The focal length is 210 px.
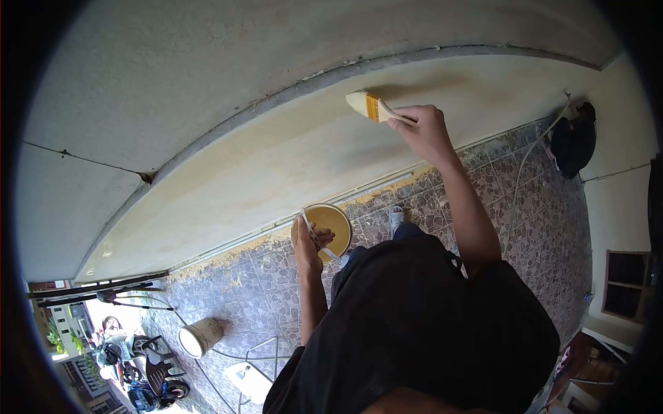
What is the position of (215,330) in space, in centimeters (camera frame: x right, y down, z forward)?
(-114.6, 112.9, 145.9)

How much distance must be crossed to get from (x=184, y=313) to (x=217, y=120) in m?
2.287

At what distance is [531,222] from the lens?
1.253 m

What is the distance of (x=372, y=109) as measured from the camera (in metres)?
0.384

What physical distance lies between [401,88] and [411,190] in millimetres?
1114

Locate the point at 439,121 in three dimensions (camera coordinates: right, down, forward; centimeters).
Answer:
(16.2, -14.0, 30.0)

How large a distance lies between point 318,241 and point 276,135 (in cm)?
26.6

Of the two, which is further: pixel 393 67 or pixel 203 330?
pixel 203 330

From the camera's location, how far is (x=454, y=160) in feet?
1.005

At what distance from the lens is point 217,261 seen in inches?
62.04

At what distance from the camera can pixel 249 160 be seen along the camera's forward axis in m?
0.482

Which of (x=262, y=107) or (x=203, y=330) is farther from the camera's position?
(x=203, y=330)

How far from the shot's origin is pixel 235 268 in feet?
5.095

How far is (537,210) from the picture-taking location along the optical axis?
121.9 cm

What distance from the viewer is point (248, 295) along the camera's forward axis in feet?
4.941

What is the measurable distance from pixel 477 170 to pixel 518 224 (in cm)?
58.6

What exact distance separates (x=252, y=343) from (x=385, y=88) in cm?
202.3

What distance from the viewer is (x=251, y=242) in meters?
1.562

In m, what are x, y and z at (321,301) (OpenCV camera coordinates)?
(-0.041, 0.205, 0.430)

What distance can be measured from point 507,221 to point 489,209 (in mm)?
211
